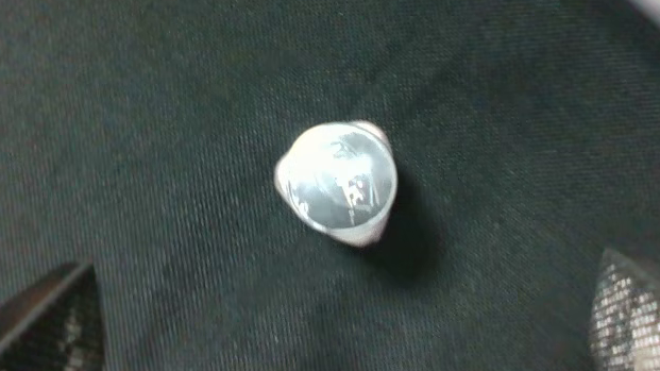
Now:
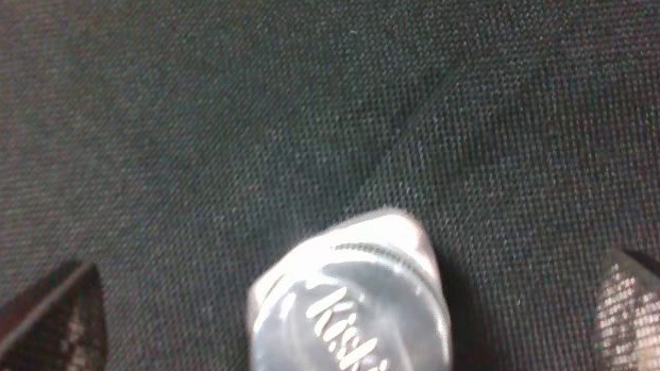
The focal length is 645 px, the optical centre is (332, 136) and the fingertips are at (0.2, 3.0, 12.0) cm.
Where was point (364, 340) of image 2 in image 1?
[350, 170]
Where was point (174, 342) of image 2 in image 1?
[212, 221]
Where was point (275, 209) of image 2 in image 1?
[283, 133]
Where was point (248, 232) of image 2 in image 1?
[264, 148]
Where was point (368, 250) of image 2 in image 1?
[358, 128]
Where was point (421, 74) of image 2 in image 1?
[386, 45]
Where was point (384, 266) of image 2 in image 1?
[362, 134]
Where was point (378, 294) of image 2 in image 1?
[358, 147]
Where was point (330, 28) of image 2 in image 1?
[324, 10]
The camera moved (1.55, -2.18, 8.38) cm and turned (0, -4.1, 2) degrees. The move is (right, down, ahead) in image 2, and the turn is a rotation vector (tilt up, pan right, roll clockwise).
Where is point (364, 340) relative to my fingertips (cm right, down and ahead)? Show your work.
In image 1: (350, 170)
Lens distortion: small
Without the rotation = (350, 170) rotated by (0, 4.1, -2) degrees = (398, 169)
Shift in y = 169 - 340 = -171 px
Pixels from centre = 169 - 136 = 33 px
Depth = (focal length * move down - pixels from centre * move ahead) / shift = (645 * (-2.18) - 33 * 8.38) / (-171) = (-1406.1 - 276.54) / (-171) = -1682.64 / (-171) = 9.8 cm
Right of the camera = (x - centre x) * depth / focal length = (364 - 332) * 9.8 / 645 = 0.5 cm
Down from the camera = (y - centre y) * depth / focal length = (340 - 136) * 9.8 / 645 = 3.1 cm
Offset = (right, down, depth) - fingertips = (0.5, 3.1, 9.8) - (0.2, 3.0, 12.0) = (0.3, 0.1, -2.2) cm
Between the fingers? yes
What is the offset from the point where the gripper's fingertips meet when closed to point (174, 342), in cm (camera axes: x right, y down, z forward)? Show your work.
In image 1: (212, 221)
Lens distortion: small
Without the rotation = (212, 221) rotated by (0, 4.1, -2) degrees = (262, 223)
Shift in y = 223 - 342 = -119 px
Pixels from centre = 223 - 136 = 87 px
Depth = (focal length * move down - pixels from centre * move ahead) / shift = (645 * (-2.18) - 87 * 8.38) / (-119) = (-1406.1 - 729.06) / (-119) = -2135.16 / (-119) = 17.9 cm
Right of the camera = (x - centre x) * depth / focal length = (174 - 332) * 17.9 / 645 = -4.4 cm
Down from the camera = (y - centre y) * depth / focal length = (342 - 136) * 17.9 / 645 = 5.7 cm
Offset = (right, down, depth) - fingertips = (-4.4, 5.7, 17.9) - (0.2, 3.0, 12.0) = (-4.6, 2.7, 5.9) cm
Between the fingers? no
